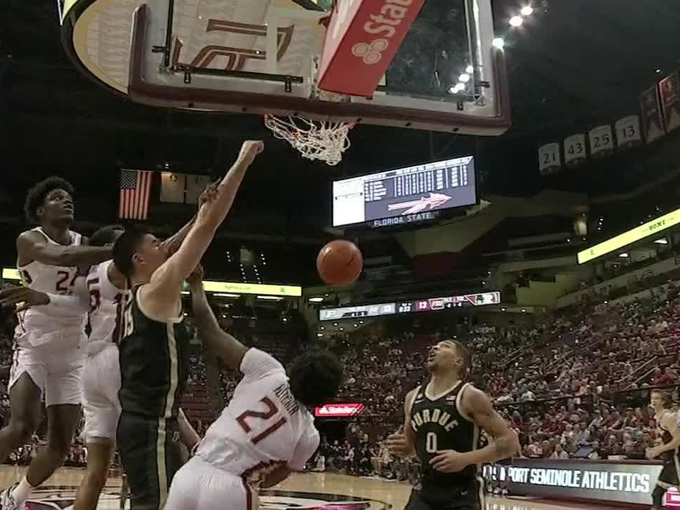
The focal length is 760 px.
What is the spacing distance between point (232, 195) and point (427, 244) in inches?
1129

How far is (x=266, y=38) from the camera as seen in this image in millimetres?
5959

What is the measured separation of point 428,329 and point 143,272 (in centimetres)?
2796

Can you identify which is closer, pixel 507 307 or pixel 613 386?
pixel 613 386

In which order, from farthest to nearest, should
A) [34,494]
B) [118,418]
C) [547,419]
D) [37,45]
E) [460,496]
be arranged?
1. [37,45]
2. [547,419]
3. [34,494]
4. [460,496]
5. [118,418]

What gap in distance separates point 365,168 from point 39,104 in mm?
11904

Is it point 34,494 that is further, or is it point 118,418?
point 34,494

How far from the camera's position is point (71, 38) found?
7128 mm

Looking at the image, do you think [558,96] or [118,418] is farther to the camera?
[558,96]

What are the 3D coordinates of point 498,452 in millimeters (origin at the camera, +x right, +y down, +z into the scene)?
(870, 1091, 4208)

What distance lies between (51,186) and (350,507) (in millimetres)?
6722

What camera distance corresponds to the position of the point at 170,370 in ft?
10.5

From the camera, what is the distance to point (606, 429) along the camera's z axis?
525 inches

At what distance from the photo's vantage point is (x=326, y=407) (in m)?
26.4

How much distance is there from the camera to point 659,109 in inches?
786

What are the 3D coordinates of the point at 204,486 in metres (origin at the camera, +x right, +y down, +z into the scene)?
(-0.49, 0.84, 2.70)

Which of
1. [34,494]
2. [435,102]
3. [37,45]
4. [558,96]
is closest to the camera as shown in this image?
[435,102]

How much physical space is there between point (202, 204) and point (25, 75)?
20252mm

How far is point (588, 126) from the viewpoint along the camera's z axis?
80.9 ft

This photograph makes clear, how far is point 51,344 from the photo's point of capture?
14.6 ft

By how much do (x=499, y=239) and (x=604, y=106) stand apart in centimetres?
891

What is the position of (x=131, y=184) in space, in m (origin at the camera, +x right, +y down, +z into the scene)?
(-6.75, -2.28, 24.14)

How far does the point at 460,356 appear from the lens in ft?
15.4
